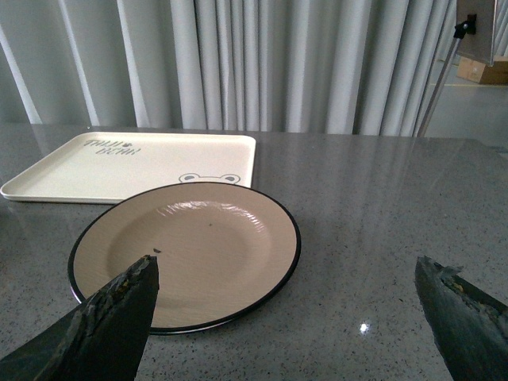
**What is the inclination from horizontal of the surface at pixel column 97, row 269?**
28°

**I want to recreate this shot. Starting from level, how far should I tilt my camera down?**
30°

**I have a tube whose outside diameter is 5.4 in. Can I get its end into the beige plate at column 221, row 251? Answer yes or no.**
yes

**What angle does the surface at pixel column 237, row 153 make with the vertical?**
89°

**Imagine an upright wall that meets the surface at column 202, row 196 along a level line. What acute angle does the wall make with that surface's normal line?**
35°

